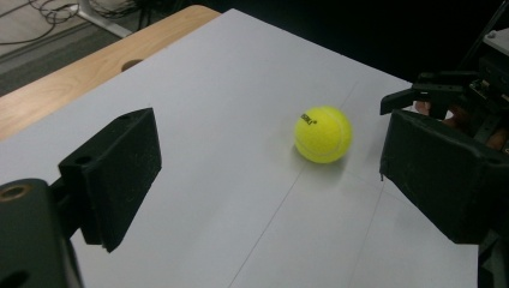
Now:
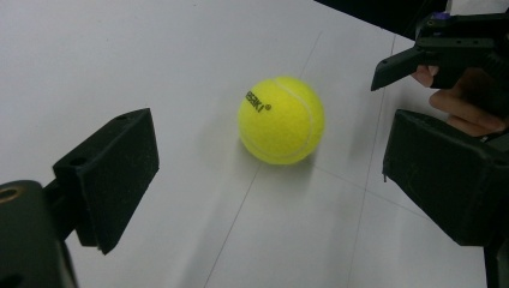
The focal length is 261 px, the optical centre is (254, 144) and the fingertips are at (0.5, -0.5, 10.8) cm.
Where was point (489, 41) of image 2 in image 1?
[459, 87]
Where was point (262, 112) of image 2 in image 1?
[311, 124]
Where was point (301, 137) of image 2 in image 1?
[335, 141]
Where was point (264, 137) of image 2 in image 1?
[311, 140]
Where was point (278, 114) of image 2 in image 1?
[321, 126]
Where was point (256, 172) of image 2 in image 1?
[303, 167]
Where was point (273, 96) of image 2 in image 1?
[318, 116]
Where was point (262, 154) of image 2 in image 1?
[308, 152]
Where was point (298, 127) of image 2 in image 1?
[333, 135]
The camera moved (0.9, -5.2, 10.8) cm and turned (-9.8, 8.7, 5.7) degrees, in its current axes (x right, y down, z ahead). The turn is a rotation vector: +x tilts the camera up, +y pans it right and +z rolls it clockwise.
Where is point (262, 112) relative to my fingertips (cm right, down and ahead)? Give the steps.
In image 1: (311, 124)
Lens distortion: small
Corrected for the turn = (311, 124) rotated by (9.8, -8.7, -5.7) degrees = (267, 75)
Shift in y = 75 - 112 = -37 px
Pixels from centre = 75 - 144 = -69 px
Depth = (focal length · move down - pixels from centre · move ahead) / shift = (261 · (-5.2) - (-69) · 10.8) / (-37) = (-1357.2 - (-745.2)) / (-37) = -612 / (-37) = 16.5 cm
Right of the camera = (x - centre x) · depth / focal length = (262 - 254) · 16.5 / 261 = 0.5 cm
Down from the camera = (y - centre y) · depth / focal length = (112 - 144) · 16.5 / 261 = -2.0 cm
From the fingertips = (right, down, depth) - fingertips = (0.5, -2.0, 16.5) - (0.5, -0.5, 10.8) = (0.0, -1.5, 5.7) cm
Between the fingers? no
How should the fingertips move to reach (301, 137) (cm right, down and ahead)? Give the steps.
In image 1: (335, 141)
Lens distortion: small
Corrected for the turn = (335, 141) rotated by (9.8, -8.7, -5.7) degrees = (291, 91)
Shift in y = 91 - 137 = -46 px
Pixels from centre = 91 - 144 = -53 px
Depth = (focal length · move down - pixels from centre · move ahead) / shift = (261 · (-5.2) - (-53) · 10.8) / (-46) = (-1357.2 - (-572.4)) / (-46) = -784.8 / (-46) = 17.1 cm
Right of the camera = (x - centre x) · depth / focal length = (301 - 254) · 17.1 / 261 = 3.1 cm
Down from the camera = (y - centre y) · depth / focal length = (137 - 144) · 17.1 / 261 = -0.5 cm
From the fingertips = (right, down, depth) - fingertips = (3.1, -0.5, 17.1) - (0.5, -0.5, 10.8) = (2.6, 0.0, 6.3) cm
Between the fingers? no
